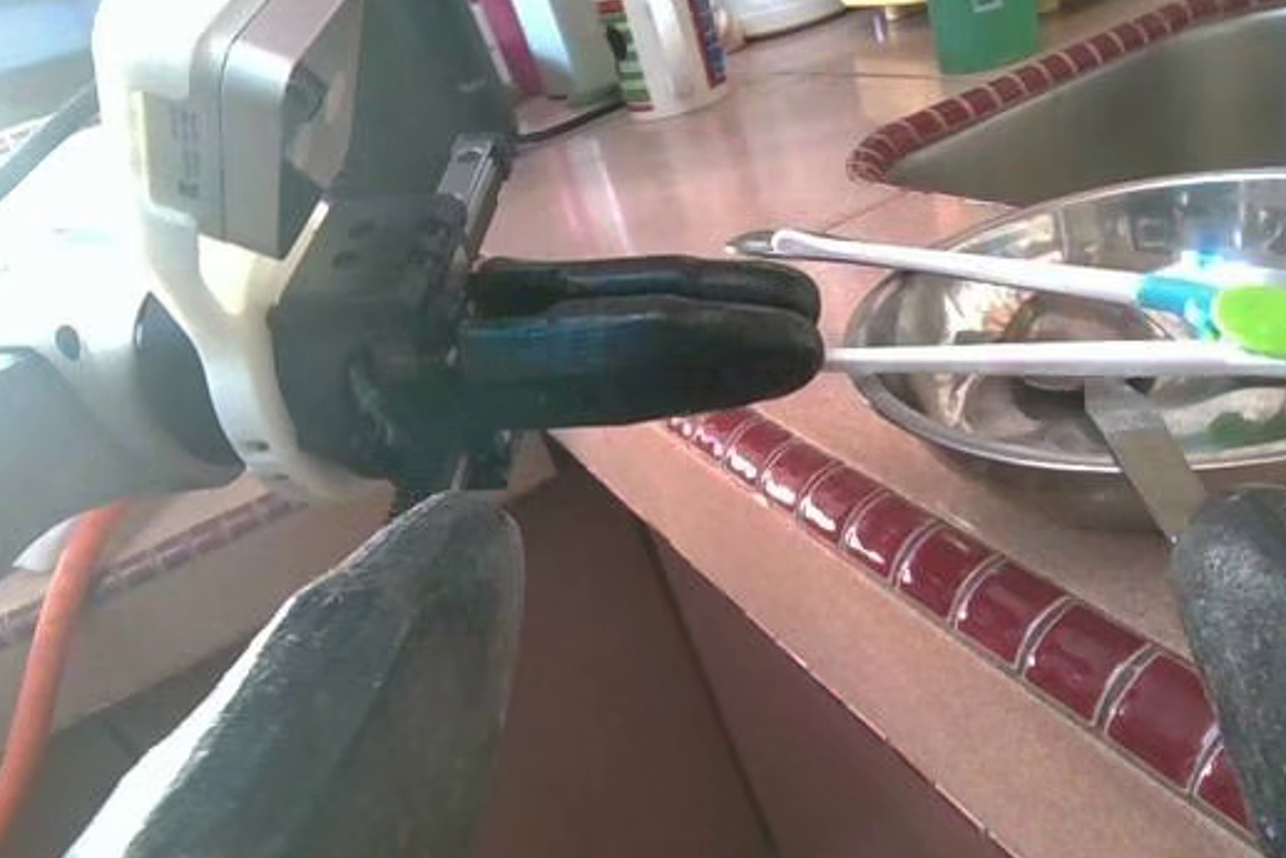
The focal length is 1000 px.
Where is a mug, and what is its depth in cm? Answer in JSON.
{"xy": [655, 11], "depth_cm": 65.9}
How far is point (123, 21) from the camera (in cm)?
15.6
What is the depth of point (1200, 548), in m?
0.093
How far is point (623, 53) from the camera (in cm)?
69.0
